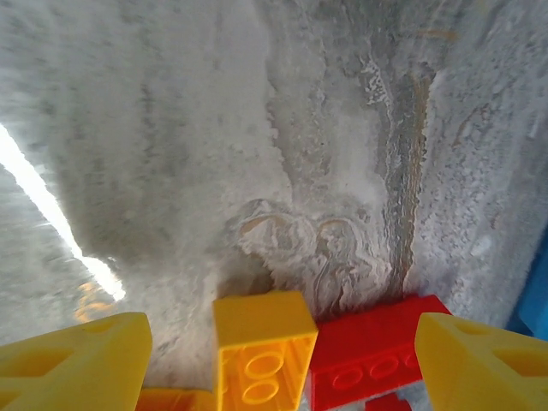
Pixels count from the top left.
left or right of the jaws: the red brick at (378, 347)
Right for the red brick at (378, 347).
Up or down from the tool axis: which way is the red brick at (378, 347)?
The gripper should go down.
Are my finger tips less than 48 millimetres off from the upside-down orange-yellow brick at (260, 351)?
yes
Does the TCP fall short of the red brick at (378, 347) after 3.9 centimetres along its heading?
no
